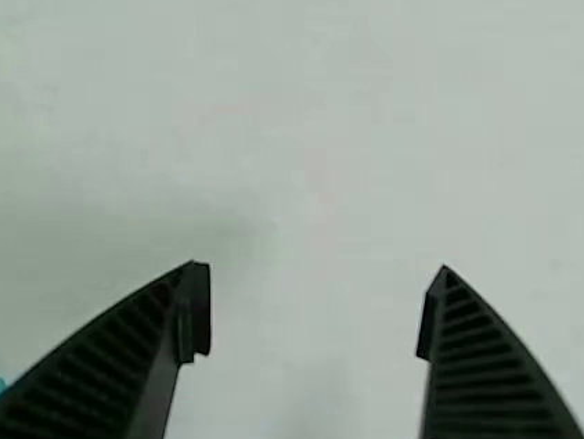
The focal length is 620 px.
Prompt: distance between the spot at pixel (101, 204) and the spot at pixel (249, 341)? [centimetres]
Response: 6.1

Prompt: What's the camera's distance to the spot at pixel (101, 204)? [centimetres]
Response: 18.6

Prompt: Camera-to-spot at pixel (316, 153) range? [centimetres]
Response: 18.0

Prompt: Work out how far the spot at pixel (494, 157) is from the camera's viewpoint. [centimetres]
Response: 17.7

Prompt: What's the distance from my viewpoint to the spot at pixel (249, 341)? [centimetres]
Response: 18.9

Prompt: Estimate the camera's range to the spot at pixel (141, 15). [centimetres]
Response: 17.8

